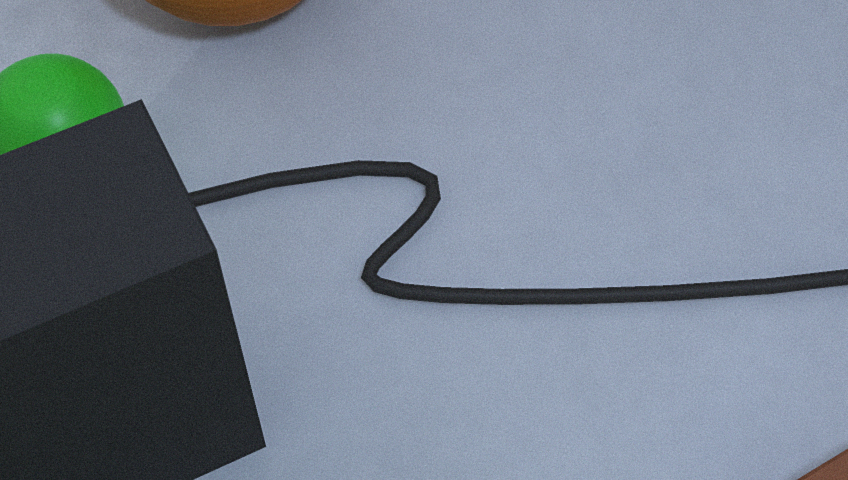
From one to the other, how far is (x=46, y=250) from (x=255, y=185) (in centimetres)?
12.6

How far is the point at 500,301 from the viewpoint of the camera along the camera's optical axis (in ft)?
1.39

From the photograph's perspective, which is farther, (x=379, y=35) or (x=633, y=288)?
(x=379, y=35)

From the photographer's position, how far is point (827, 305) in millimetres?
426

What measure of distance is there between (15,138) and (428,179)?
0.11m

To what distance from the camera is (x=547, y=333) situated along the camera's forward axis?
42.3cm

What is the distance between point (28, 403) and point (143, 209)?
4.9 centimetres

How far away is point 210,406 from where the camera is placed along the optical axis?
0.38 meters

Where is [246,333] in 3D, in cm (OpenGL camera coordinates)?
(-4.7, -2.5, -42.5)

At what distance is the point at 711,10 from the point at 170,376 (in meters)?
0.21

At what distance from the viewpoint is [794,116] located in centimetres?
45.7

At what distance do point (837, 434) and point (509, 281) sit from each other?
93mm

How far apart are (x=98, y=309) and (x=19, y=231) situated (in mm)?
23

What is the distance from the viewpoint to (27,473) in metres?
0.36

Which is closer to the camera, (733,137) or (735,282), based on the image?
(735,282)

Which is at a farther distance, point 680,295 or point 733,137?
point 733,137

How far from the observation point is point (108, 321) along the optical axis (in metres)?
0.33

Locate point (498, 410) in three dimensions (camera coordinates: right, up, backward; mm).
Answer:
(19, -43, -412)

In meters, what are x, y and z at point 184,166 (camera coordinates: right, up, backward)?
(-0.067, 0.021, -0.452)

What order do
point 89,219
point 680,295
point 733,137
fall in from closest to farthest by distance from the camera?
point 89,219 → point 680,295 → point 733,137

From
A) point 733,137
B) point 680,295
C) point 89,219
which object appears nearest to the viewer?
point 89,219

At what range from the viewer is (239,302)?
16.91 inches

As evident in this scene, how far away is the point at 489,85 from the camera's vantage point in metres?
0.47
